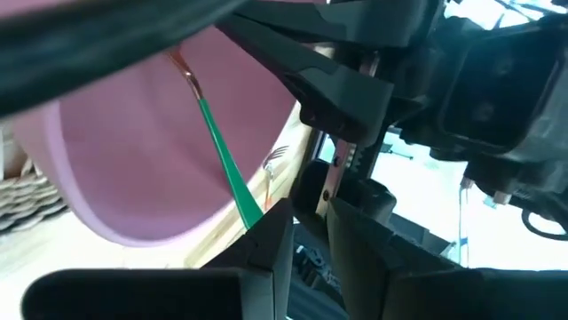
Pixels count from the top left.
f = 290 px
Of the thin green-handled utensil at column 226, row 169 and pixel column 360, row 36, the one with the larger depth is the thin green-handled utensil at column 226, row 169.
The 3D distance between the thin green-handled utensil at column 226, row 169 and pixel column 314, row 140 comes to 47.6 cm.
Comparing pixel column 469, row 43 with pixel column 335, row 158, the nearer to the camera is pixel column 469, row 43.
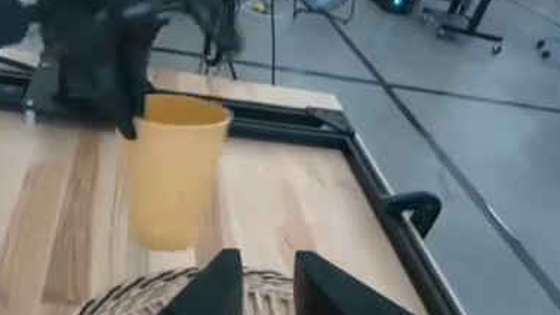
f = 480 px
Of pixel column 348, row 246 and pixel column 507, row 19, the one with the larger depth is pixel column 507, row 19.
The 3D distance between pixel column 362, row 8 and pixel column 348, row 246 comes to 452.1 cm.
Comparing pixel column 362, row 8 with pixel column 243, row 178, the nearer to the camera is pixel column 243, row 178.
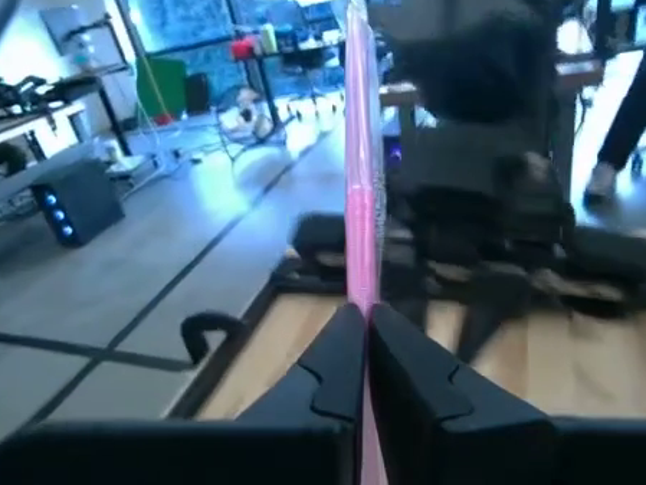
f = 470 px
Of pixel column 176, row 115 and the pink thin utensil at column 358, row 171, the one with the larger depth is pixel column 176, row 115.
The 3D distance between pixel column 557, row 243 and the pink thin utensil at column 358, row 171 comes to 16.1 cm.
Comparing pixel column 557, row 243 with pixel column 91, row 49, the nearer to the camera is pixel column 557, row 243.
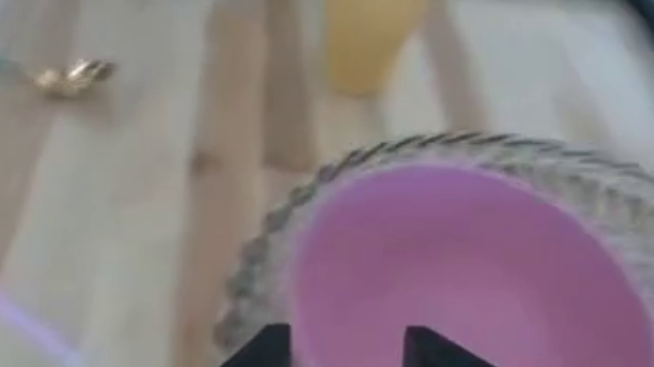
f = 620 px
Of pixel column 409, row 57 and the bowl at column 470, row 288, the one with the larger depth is pixel column 409, row 57.
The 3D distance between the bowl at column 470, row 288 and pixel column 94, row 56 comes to 29.6 cm.
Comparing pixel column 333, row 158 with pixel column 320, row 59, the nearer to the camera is pixel column 333, row 158.
